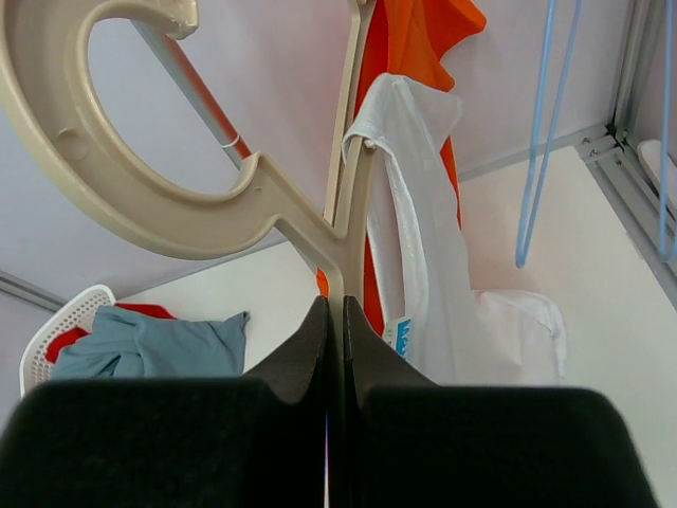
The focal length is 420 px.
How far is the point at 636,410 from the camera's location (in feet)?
1.577

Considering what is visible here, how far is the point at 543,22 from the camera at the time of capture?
537 millimetres

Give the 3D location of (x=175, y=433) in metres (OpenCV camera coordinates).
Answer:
(-0.012, 0.013, 0.031)

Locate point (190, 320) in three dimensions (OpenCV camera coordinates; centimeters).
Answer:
(-29.6, 12.8, 82.3)

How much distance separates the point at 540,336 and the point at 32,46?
23.14 inches

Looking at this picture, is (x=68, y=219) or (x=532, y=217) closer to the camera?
(x=532, y=217)

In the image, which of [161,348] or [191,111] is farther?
[161,348]

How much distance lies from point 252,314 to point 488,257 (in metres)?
0.432

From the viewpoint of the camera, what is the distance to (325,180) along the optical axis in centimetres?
72.4

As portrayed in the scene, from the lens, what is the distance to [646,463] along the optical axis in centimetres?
45.4

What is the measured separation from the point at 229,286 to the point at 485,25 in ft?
2.061

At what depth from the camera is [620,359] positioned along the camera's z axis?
20.18 inches

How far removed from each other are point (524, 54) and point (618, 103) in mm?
208

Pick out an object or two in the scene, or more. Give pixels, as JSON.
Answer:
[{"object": "hanger", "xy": [270, 206]}]

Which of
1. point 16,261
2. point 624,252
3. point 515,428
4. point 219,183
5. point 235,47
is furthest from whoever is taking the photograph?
point 16,261

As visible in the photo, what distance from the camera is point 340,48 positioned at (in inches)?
20.92

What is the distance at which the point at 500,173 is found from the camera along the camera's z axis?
712 mm

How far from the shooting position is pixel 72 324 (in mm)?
873
